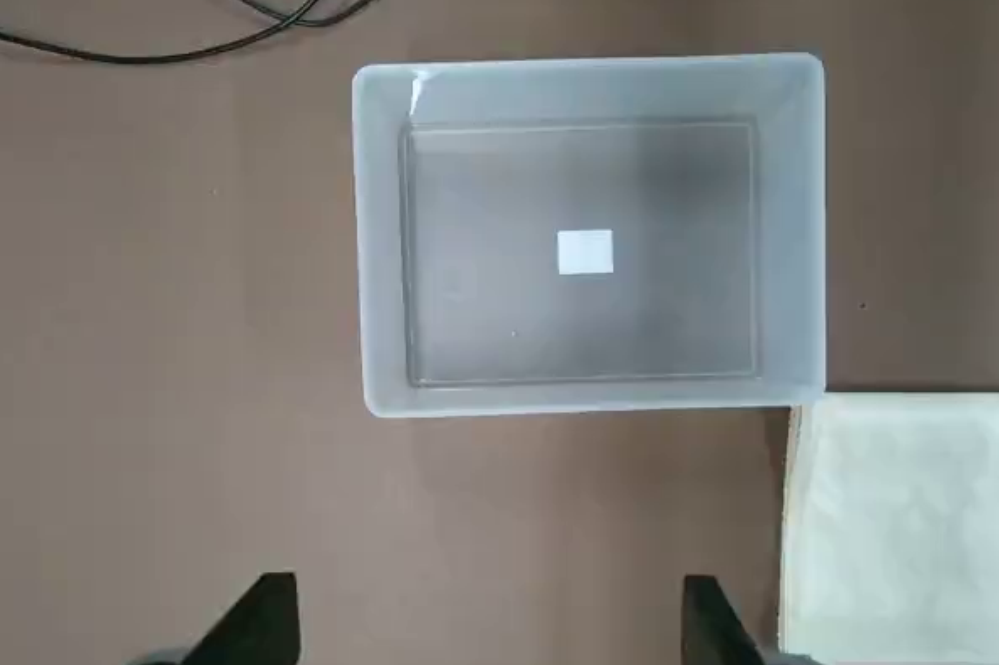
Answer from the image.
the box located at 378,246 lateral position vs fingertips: left by 107 mm
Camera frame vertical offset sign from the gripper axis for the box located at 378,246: up
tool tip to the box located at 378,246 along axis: 333 mm
